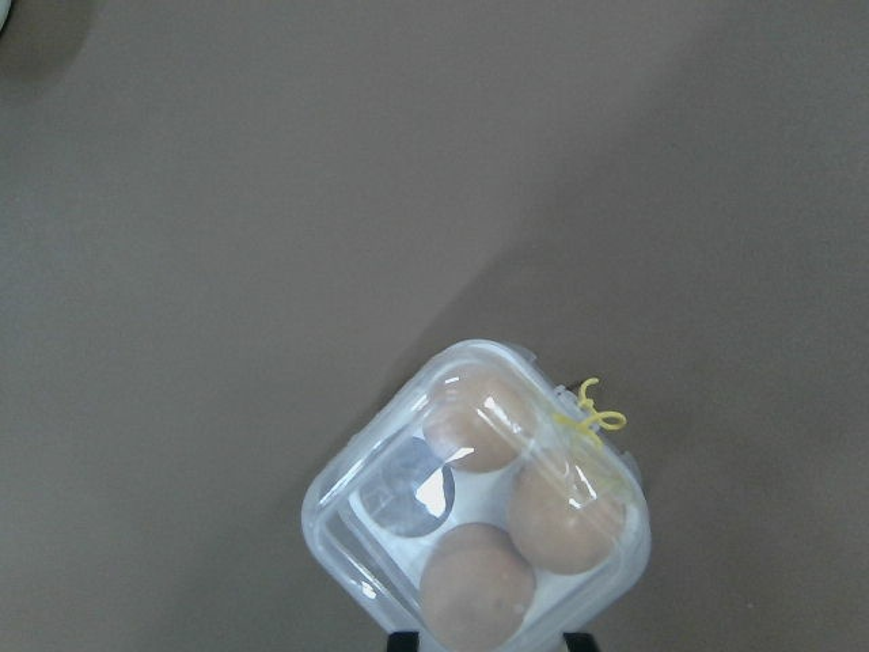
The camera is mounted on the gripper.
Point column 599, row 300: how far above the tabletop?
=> It's 0 millimetres up.
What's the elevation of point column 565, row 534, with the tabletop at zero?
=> Its height is 59 millimetres.
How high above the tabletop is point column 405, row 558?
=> Its height is 34 millimetres.
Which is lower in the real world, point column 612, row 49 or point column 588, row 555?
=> Point column 612, row 49 is lower.
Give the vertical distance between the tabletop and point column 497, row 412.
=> It's 53 millimetres up.
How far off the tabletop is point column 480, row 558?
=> Its height is 50 millimetres.
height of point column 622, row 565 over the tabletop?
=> It's 37 millimetres up.
